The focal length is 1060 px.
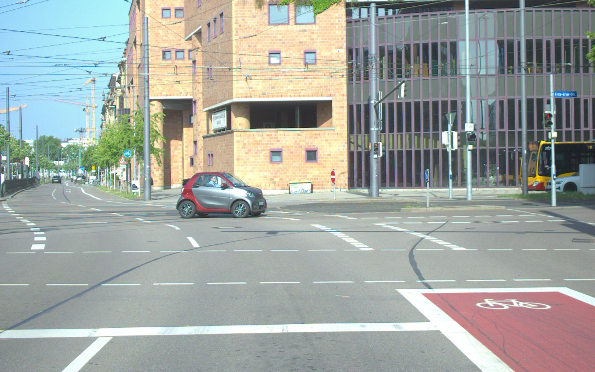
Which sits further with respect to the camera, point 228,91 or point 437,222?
point 228,91

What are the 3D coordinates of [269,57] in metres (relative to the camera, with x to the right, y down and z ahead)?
(-1.76, -8.41, 72.31)

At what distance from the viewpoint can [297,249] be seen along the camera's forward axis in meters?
20.4

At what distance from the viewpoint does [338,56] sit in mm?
72142

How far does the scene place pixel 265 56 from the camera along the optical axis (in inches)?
2849

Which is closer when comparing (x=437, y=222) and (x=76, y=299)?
(x=76, y=299)

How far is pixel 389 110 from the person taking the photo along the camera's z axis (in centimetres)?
6397

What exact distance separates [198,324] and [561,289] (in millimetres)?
5445

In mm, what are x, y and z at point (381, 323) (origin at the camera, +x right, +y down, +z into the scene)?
(843, 1380, 10430)

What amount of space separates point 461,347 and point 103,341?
3.08 meters

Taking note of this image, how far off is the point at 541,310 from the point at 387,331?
2466mm

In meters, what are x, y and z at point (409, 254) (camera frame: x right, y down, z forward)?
(2.08, 1.31, 19.31)

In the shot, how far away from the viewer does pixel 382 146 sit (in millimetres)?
63940

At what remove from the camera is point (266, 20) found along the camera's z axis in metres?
72.3

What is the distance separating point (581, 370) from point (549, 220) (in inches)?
912

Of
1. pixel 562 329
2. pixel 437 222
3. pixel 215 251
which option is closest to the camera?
pixel 562 329

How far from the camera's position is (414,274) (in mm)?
15405

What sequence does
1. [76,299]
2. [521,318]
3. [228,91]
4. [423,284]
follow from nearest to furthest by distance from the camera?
[521,318] < [76,299] < [423,284] < [228,91]

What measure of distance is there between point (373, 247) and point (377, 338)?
37.4 ft

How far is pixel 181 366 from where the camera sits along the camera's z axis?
8.17 metres

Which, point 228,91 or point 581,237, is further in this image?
point 228,91

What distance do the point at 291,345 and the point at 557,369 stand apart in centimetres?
225

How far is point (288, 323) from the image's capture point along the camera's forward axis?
34.1ft
